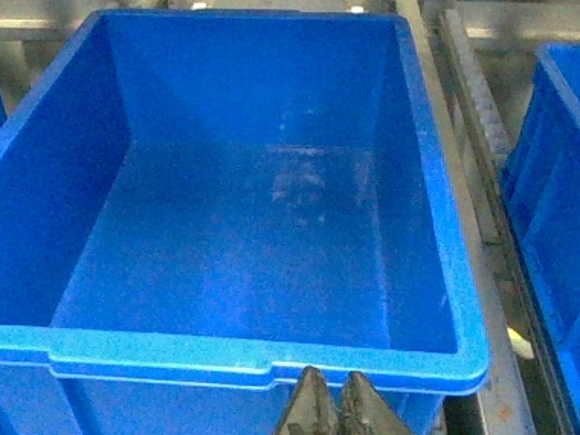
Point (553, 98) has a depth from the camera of 58.4 centimeters.
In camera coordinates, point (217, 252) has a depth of 63.9 centimeters.
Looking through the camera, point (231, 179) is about 74.4 centimeters away.
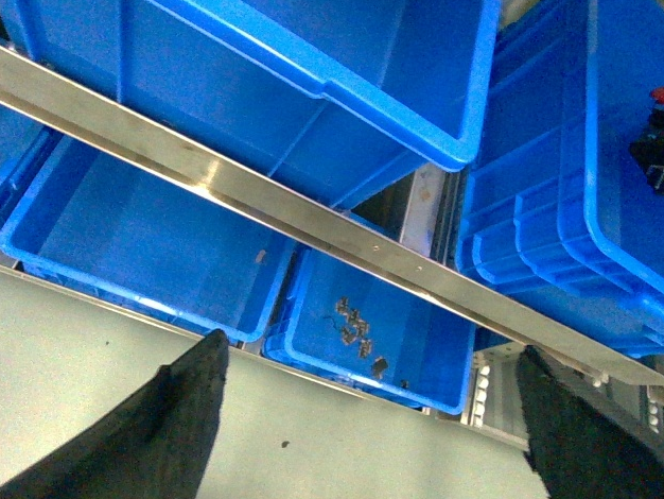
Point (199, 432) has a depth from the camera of 8.2 centimeters.
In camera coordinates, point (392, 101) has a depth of 26.8 centimeters.
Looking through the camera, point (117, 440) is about 6.7 centimeters away.
